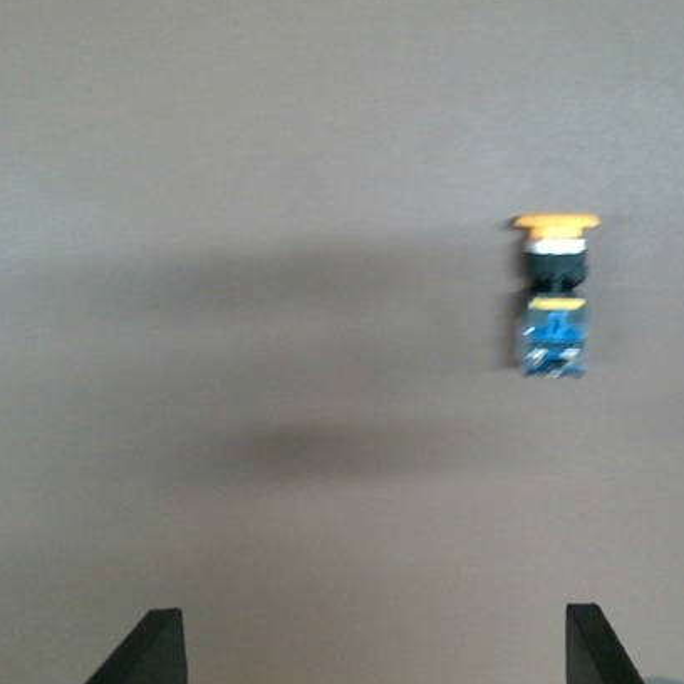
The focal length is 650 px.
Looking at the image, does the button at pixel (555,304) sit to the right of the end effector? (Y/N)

Y

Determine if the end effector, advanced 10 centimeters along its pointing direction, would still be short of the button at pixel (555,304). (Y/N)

Y

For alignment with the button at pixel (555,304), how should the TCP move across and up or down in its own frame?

7.8 centimeters right, then 7.9 centimeters up

